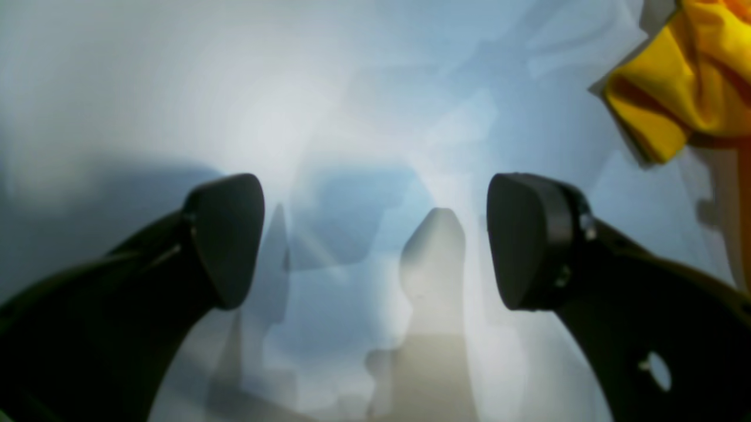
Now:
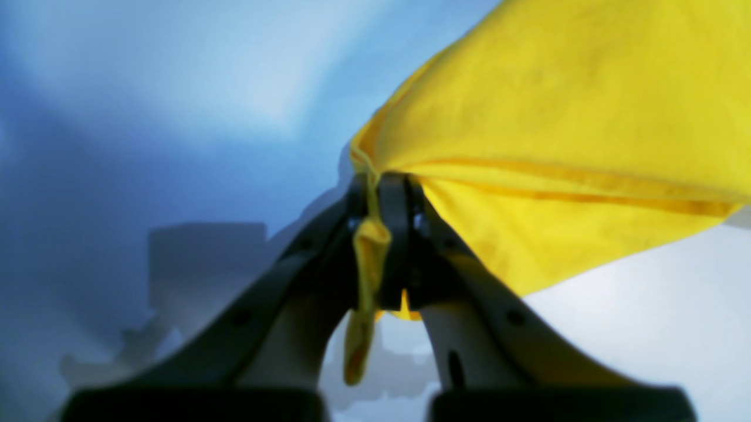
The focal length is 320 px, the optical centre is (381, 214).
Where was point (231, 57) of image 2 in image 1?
out of view
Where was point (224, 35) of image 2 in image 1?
out of view
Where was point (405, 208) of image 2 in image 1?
moved
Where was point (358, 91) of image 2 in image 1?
out of view
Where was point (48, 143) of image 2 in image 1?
out of view
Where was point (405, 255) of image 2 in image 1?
moved
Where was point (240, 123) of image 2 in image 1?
out of view
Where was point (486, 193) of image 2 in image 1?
out of view
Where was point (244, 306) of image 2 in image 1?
on the gripper
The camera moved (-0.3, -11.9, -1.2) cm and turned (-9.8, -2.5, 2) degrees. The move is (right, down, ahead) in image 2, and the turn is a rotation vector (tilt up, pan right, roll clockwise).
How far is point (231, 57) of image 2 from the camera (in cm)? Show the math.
Same point in image 1: out of view, so can't triangulate
Estimated depth ≈ 13.1 cm
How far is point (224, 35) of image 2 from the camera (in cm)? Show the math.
Same point in image 1: out of view, so can't triangulate
Estimated depth ≈ 13.0 cm
